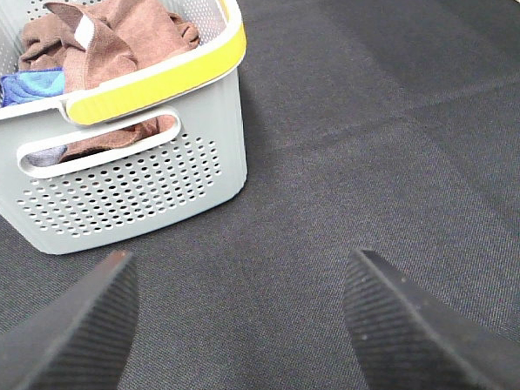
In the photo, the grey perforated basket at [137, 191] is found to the left of the gripper.
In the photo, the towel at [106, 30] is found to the left of the gripper.
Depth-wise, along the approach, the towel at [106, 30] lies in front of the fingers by 408 millimetres.
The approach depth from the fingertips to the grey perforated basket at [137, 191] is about 248 millimetres.
